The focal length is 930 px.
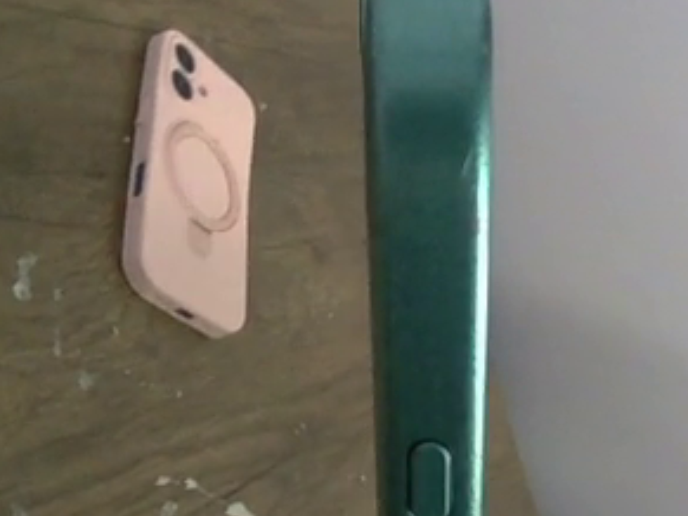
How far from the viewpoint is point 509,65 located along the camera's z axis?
0.833m

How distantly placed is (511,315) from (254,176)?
0.384 metres

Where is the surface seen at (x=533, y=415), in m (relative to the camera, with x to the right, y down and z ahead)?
(0.177, 0.147, 0.848)

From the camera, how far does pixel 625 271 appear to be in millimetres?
804

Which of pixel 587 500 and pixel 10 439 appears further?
pixel 587 500

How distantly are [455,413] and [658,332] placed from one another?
0.787 meters

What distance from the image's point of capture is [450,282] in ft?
0.186

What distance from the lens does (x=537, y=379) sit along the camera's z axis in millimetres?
843

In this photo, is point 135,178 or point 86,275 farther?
point 135,178

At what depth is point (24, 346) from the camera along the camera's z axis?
356 millimetres

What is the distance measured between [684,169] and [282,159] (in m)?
0.384

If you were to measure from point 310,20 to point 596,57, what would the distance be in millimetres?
272

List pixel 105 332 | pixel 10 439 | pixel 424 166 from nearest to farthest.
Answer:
pixel 424 166 < pixel 10 439 < pixel 105 332

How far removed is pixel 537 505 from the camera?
2.804 feet

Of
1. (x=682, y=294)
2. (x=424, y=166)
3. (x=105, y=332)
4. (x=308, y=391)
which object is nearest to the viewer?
(x=424, y=166)

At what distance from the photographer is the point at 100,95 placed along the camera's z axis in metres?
0.441

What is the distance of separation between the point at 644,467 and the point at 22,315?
2.041 feet

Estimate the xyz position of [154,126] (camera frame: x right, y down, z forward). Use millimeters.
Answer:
(-88, -61, 451)

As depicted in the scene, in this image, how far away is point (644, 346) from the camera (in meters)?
0.803

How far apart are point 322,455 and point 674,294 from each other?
0.414m

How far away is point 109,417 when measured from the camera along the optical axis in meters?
0.382

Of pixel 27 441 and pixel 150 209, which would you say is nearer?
pixel 27 441

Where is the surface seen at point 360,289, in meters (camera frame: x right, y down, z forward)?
(0.012, 0.022, 0.620)
